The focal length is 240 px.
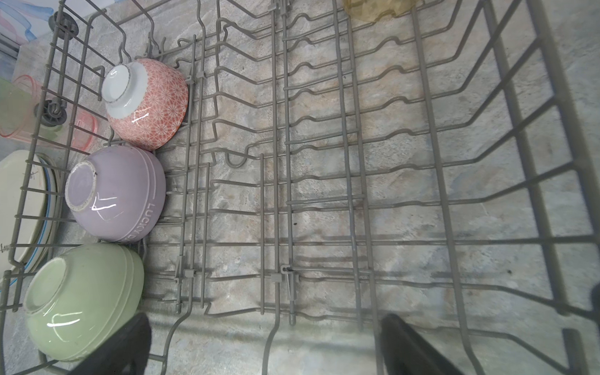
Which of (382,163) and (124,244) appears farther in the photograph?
(124,244)

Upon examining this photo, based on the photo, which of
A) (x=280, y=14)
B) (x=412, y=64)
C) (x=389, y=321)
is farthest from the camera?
(x=280, y=14)

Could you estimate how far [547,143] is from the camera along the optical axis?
0.210 metres

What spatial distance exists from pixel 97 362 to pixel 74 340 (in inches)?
8.62

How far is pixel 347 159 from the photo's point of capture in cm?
23.1

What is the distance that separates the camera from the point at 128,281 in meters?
0.232

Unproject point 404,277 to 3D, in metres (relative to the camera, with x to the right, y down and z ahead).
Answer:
(0.083, 0.069, 0.212)

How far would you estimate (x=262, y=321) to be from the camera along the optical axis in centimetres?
23.2

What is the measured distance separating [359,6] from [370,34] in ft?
0.091

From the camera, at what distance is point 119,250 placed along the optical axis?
0.807 ft

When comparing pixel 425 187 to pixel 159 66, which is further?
pixel 159 66

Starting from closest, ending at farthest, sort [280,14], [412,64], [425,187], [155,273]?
[425,187] → [412,64] → [155,273] → [280,14]

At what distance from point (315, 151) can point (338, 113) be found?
4.3cm

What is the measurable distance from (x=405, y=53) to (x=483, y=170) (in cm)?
12.1

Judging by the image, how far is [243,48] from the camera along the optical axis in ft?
0.992

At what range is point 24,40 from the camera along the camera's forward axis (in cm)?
49.8

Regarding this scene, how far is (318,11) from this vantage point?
0.283 m

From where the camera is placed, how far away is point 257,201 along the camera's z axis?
10.12 inches

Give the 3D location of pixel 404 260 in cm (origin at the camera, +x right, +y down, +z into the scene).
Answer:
(8.4, 5.6, 21.4)

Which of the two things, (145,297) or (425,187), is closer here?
(425,187)

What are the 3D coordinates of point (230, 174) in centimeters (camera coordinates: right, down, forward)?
(-8.2, -1.4, 27.2)

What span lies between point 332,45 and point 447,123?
0.135m

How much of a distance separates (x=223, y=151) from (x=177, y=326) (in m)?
0.192
